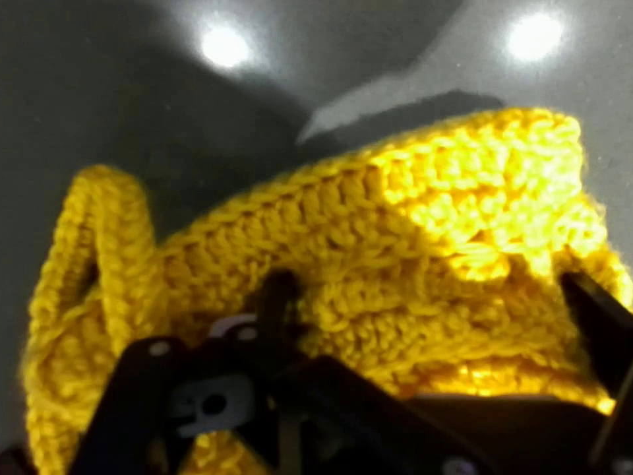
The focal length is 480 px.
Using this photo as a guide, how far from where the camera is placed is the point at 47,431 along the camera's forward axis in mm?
142

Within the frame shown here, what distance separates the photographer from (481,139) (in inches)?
5.28

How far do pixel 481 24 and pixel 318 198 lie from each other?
0.289ft

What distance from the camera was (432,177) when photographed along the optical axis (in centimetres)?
13.5

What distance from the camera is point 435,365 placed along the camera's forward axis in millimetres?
137

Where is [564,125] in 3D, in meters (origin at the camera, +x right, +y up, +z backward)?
(0.072, 0.033, -0.137)

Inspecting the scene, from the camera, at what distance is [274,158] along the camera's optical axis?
0.530ft

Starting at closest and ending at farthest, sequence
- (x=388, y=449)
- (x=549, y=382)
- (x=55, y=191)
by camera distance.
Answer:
(x=388, y=449)
(x=549, y=382)
(x=55, y=191)

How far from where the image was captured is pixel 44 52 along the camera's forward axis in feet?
0.496

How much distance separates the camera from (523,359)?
0.136 m

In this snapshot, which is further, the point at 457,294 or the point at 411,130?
the point at 411,130

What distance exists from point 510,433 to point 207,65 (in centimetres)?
13.4

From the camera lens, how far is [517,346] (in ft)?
0.439

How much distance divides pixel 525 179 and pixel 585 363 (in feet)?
0.182

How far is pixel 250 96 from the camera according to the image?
0.520 ft

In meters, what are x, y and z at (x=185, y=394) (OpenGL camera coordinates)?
(-0.029, -0.035, -0.108)

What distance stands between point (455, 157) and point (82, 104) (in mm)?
115

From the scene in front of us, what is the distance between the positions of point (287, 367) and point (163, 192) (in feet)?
0.279

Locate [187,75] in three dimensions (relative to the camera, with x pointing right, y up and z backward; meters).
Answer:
(-0.041, 0.051, -0.156)

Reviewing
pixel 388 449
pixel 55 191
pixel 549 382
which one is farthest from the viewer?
pixel 55 191

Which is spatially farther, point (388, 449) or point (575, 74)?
point (575, 74)

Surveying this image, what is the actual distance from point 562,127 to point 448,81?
0.044m

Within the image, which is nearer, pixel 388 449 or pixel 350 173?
pixel 388 449
